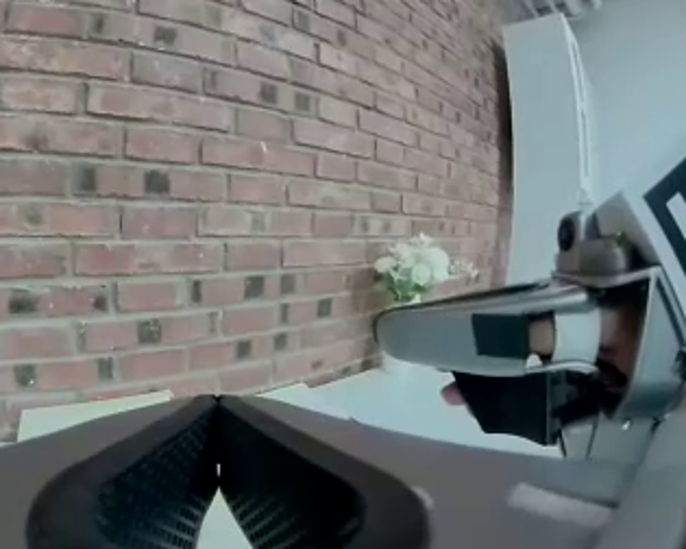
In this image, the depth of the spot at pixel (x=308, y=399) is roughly 65.6 cm.
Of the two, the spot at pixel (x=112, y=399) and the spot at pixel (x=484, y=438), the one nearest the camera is the spot at pixel (x=112, y=399).
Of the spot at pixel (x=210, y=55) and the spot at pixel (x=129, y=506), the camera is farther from the spot at pixel (x=210, y=55).
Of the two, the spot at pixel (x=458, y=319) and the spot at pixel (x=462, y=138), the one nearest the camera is the spot at pixel (x=458, y=319).
